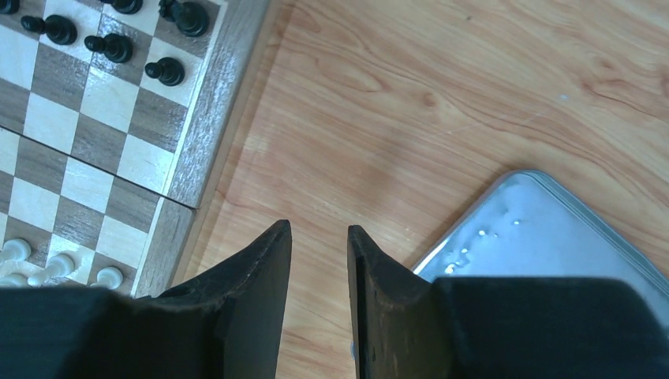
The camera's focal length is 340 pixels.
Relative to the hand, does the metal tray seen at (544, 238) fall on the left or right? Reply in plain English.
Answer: The lateral correction needed for the metal tray seen at (544, 238) is to the right.
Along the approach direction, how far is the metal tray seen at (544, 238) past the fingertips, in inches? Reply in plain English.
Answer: Along the tool axis, the metal tray seen at (544, 238) sits beyond the tool tip by 1.6 inches.
